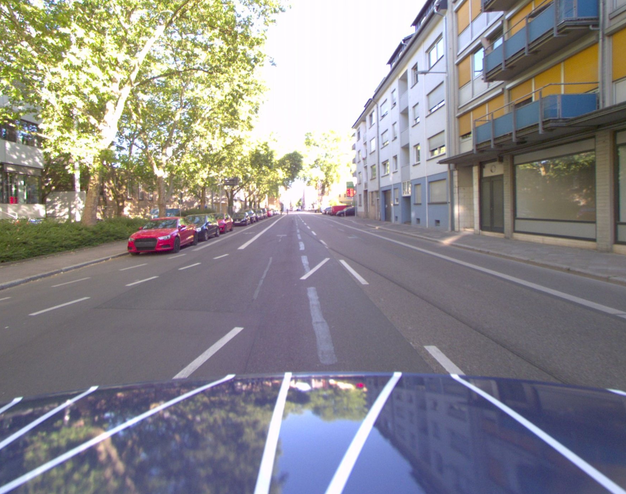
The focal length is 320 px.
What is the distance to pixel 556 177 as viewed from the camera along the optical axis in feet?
43.7

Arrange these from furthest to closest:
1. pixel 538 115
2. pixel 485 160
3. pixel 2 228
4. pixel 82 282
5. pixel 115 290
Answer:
pixel 485 160 > pixel 2 228 > pixel 538 115 > pixel 82 282 > pixel 115 290

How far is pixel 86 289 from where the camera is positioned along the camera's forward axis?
7313 millimetres

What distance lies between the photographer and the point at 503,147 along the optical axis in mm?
11731

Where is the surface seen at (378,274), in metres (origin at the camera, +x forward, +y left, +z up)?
(8.30, -1.58, -0.63)

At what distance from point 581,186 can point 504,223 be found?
3.02 m

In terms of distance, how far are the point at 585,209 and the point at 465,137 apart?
19.8 feet

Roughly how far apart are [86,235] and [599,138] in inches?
712

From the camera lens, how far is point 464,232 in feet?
56.6

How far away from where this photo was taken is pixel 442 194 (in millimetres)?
19462

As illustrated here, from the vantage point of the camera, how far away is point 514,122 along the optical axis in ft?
34.7

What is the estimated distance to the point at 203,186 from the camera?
33.2m

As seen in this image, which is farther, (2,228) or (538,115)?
(2,228)

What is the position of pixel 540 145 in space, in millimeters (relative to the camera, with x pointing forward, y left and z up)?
(11623, -7901, 3611)

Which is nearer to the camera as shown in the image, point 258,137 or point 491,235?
point 491,235

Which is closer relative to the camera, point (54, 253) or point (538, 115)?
point (538, 115)

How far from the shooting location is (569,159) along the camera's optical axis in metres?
10.9

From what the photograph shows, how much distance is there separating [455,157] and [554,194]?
5134mm

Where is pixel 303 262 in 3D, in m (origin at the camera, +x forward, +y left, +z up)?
(10.15, 0.33, -0.42)

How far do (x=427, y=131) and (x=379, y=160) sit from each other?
38.2 ft

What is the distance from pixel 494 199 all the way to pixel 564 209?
7.87 feet

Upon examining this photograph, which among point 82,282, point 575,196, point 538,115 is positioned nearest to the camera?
point 82,282

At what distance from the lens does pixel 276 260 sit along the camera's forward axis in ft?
34.9
